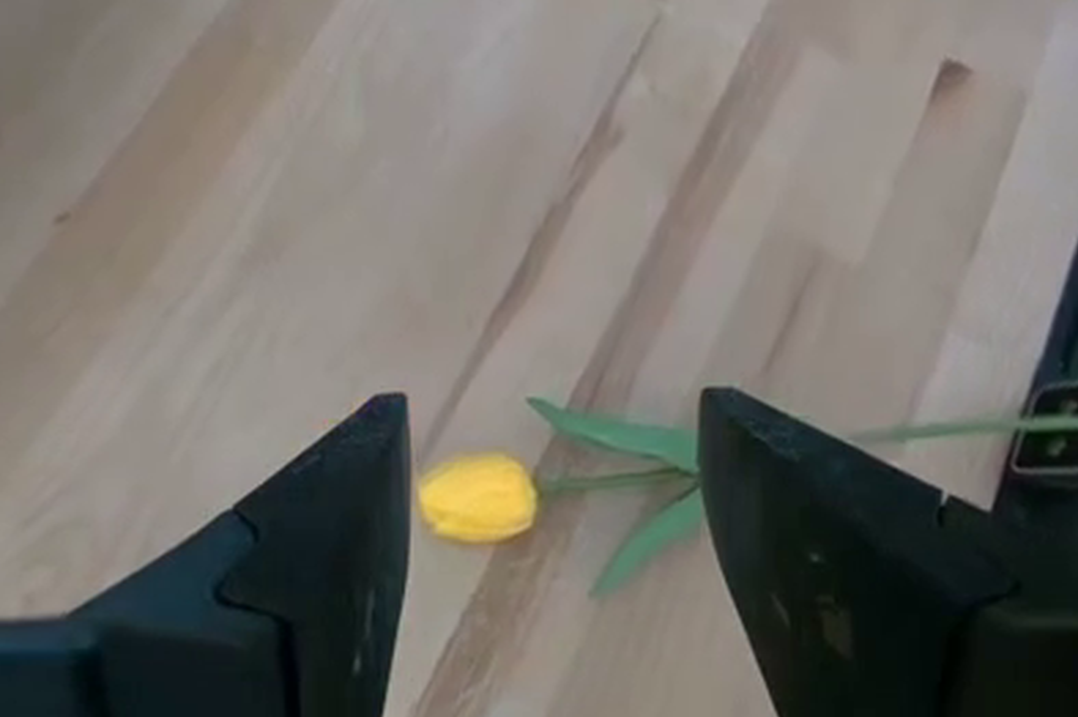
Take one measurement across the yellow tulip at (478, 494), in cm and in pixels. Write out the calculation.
Actual size ~ 3.2 cm
Opposite edges: (478, 455), (478, 540)
Apparent size = 540 - 455 = 85 px
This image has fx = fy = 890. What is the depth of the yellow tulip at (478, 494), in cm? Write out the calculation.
Distance = focal length * actual size / apparent size = 890 * 3.2 / 85 = 33.5 cm
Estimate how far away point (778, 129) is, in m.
0.438
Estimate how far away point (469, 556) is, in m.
0.362
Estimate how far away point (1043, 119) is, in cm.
45.5
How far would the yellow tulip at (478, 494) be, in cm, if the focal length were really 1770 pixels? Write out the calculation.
Distance = focal length * actual size / apparent size = 1770 * 3.2 / 85 = 66.6 cm
